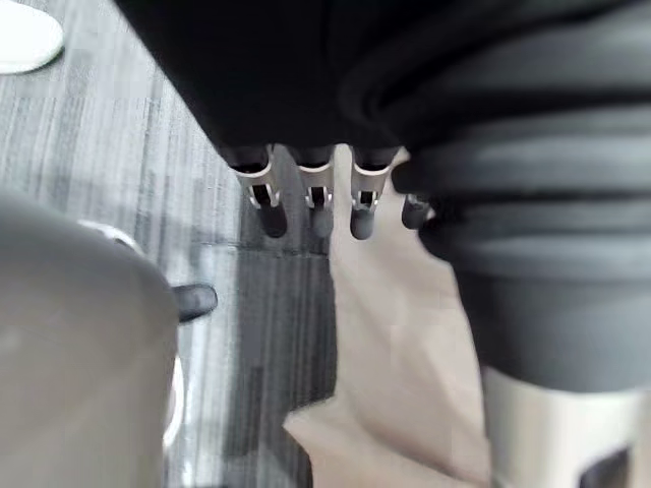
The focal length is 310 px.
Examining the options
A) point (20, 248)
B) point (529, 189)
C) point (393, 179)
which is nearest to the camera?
point (529, 189)

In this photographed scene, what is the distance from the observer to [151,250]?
1.832 feet

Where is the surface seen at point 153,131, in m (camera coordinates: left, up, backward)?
(0.340, 0.229, -0.580)

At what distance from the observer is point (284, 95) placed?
2.66 inches

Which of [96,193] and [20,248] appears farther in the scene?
[96,193]

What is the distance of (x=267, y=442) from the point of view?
589mm

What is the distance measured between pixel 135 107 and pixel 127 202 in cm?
18.4

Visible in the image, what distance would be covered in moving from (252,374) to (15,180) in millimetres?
533

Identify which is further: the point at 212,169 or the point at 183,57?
the point at 212,169

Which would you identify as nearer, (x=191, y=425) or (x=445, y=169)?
(x=445, y=169)

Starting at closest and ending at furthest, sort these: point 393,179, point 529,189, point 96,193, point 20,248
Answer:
point 529,189 < point 393,179 < point 20,248 < point 96,193

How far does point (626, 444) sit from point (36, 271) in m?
0.224

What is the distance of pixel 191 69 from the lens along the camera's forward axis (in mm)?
63

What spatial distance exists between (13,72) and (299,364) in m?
0.746

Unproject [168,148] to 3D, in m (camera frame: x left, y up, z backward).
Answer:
(0.313, 0.198, -0.583)

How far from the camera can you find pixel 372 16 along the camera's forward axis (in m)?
0.048

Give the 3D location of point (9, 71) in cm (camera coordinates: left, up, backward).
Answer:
(58.0, 32.5, -53.6)

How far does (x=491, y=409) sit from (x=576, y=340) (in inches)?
1.13

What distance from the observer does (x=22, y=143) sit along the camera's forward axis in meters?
0.533

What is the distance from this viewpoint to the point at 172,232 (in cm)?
56.7

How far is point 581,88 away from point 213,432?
67.8cm

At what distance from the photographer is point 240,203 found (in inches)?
23.98

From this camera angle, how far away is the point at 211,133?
0.085 meters
